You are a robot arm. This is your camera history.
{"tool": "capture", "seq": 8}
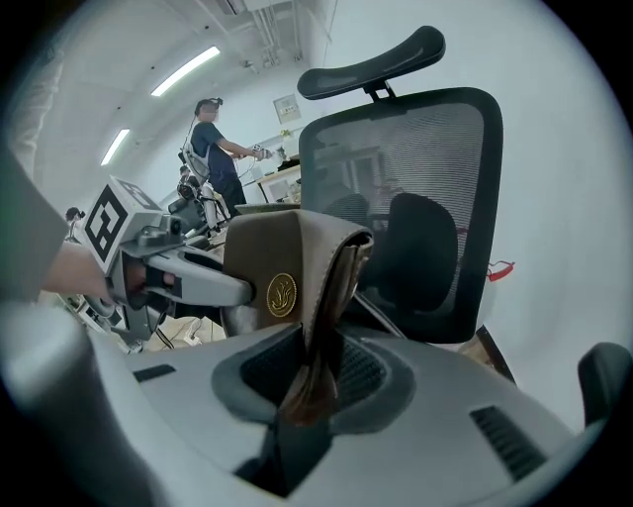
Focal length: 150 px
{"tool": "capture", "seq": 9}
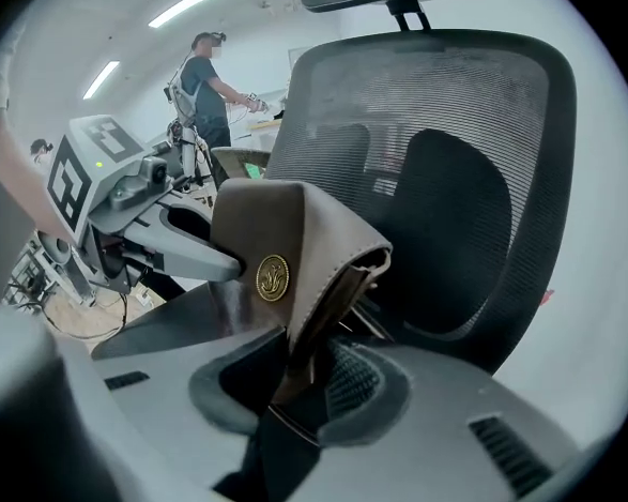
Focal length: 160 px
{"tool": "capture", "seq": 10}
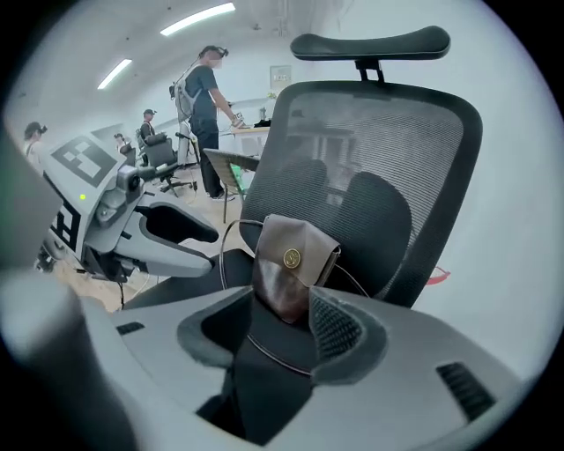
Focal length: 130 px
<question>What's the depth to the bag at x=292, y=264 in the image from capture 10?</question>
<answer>The camera is 23.3cm from the bag at x=292, y=264 in the image from capture 10.</answer>
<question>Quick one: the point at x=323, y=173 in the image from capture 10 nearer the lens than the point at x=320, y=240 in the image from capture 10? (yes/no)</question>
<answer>No</answer>
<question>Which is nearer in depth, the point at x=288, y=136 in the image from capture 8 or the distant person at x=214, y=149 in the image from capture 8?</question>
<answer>The nearer one is the distant person at x=214, y=149 in the image from capture 8.</answer>
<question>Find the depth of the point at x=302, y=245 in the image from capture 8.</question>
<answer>About 11.9cm.</answer>
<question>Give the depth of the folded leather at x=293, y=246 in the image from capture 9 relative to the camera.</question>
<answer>I'd estimate 11.8cm.</answer>
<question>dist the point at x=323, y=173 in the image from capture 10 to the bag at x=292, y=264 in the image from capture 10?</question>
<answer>Estimated: 18.1cm.</answer>
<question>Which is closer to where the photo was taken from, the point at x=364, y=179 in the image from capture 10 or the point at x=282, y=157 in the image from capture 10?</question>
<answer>The point at x=364, y=179 in the image from capture 10 is nearer the lens.</answer>
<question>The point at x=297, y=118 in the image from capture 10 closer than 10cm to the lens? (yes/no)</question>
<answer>No</answer>
